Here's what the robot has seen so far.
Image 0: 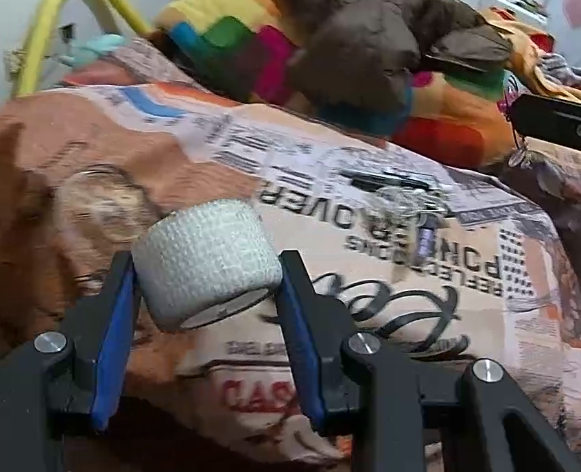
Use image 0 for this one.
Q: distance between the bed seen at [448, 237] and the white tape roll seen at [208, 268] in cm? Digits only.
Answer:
48.1
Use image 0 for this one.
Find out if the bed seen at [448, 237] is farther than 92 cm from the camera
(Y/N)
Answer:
N
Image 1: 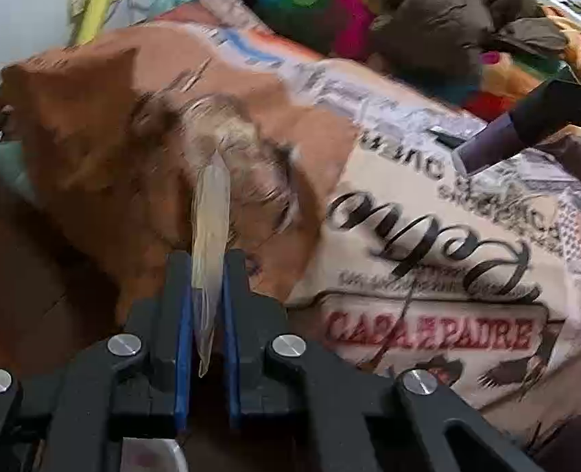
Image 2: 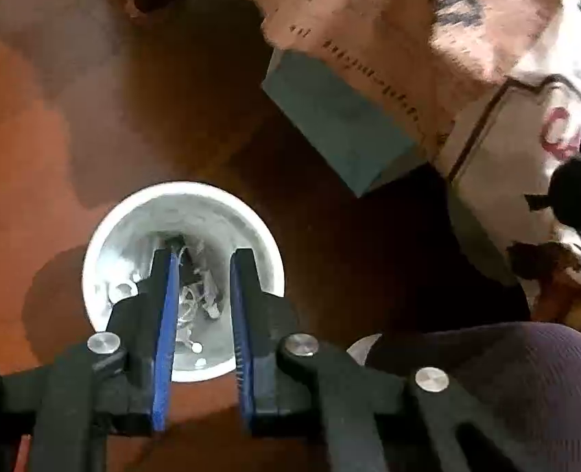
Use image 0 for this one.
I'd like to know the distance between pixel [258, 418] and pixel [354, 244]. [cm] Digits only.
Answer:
21.6
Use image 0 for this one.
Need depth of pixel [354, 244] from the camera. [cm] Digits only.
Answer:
48.1
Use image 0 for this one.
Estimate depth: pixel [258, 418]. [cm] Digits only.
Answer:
40.3
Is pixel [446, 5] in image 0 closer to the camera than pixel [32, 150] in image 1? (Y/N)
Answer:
N
